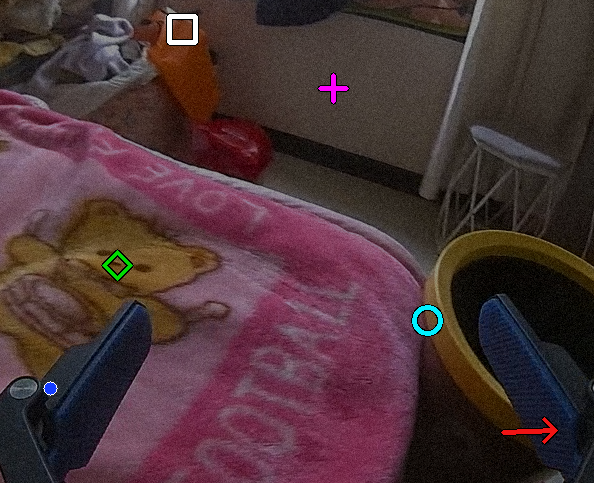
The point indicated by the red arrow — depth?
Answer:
6.6cm
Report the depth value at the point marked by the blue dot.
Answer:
7.1cm
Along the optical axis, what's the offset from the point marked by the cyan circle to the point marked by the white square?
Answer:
100.6cm
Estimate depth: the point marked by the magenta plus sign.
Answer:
147.7cm
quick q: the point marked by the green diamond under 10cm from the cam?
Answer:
no
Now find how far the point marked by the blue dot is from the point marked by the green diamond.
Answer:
26.4cm
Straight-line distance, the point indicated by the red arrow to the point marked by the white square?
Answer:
155.2cm
